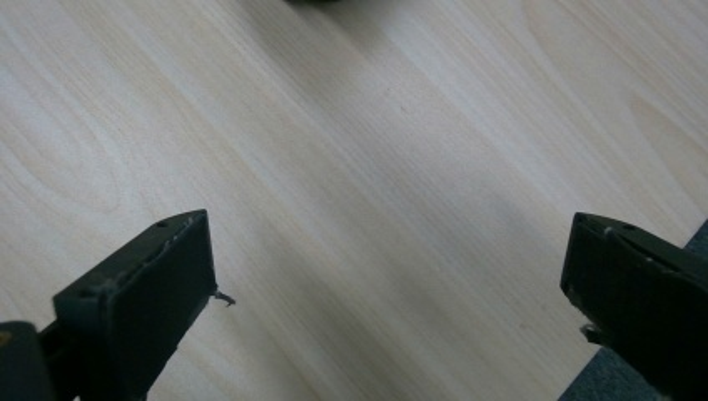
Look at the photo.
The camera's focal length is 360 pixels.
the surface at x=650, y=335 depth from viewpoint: 6.6 cm
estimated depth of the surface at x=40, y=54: 14.7 cm
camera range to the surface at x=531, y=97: 16.0 cm
